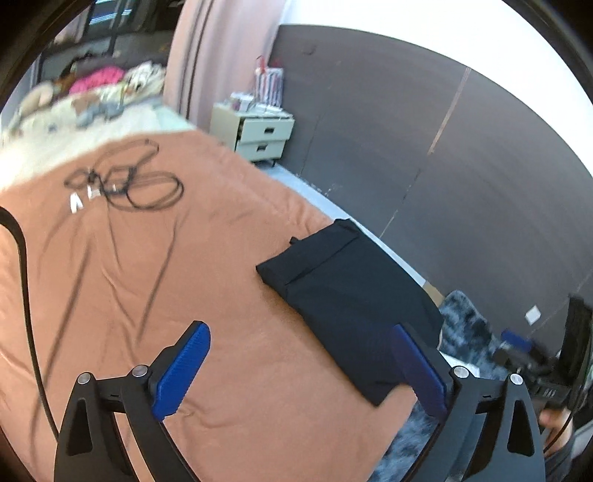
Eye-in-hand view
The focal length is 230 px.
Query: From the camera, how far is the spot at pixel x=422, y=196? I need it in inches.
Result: 39.4 in
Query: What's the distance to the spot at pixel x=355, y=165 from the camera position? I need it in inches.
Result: 46.8 in
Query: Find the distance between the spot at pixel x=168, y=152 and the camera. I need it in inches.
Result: 22.1 in
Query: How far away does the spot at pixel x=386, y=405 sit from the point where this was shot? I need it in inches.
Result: 10.3 in
